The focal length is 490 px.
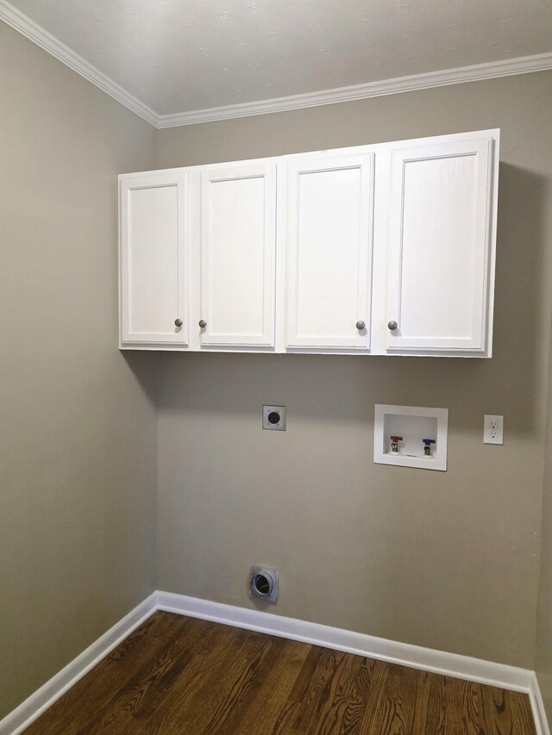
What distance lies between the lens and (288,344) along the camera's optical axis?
6.40 ft

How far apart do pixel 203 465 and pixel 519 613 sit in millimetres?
1539

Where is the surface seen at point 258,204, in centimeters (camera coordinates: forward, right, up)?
(196, -7, 65)

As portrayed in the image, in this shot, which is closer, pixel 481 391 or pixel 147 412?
pixel 481 391

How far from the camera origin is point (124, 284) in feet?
7.23

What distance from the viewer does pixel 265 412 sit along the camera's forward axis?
7.76 feet

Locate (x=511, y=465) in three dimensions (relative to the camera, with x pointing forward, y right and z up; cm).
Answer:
(200, 96, -40)

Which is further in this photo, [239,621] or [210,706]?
[239,621]

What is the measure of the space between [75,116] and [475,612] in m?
2.63

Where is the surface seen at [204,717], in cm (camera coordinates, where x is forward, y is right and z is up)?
(187, -27, -134)

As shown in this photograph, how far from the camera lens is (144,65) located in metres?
1.96

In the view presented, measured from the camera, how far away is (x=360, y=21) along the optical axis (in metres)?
1.65

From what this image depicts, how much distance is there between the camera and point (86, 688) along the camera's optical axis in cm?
201

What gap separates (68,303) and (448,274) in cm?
147

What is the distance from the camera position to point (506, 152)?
6.33 ft

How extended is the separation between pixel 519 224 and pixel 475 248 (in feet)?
1.25

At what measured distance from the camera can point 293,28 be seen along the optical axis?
1700 millimetres

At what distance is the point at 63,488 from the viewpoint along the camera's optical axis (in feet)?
6.44

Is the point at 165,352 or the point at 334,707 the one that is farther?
the point at 165,352

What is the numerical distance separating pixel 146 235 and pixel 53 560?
1.39m

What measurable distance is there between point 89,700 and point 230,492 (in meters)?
1.00
